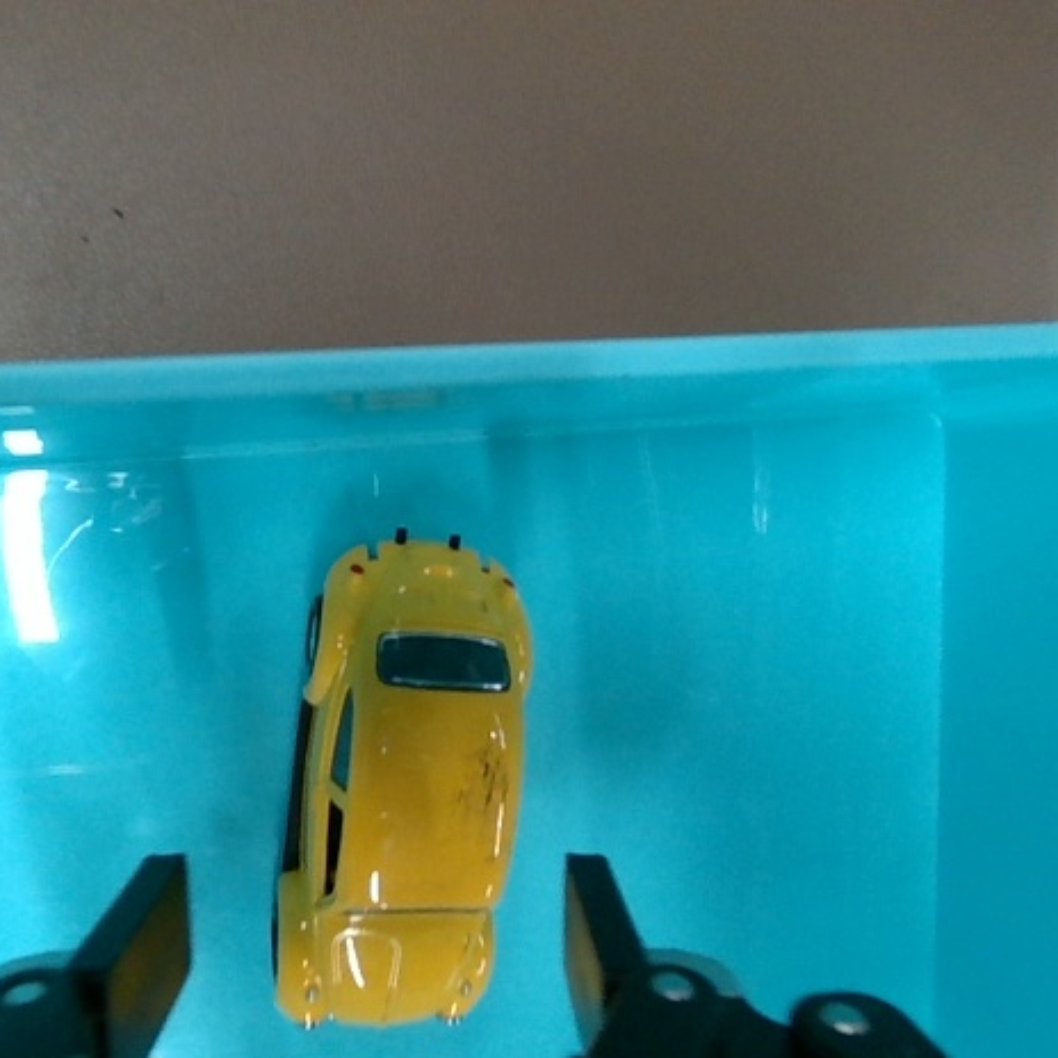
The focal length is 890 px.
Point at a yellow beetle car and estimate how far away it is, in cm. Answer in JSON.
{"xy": [411, 728], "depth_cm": 16.8}
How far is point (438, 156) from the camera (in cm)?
19.0
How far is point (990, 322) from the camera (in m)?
0.229
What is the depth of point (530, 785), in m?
0.215
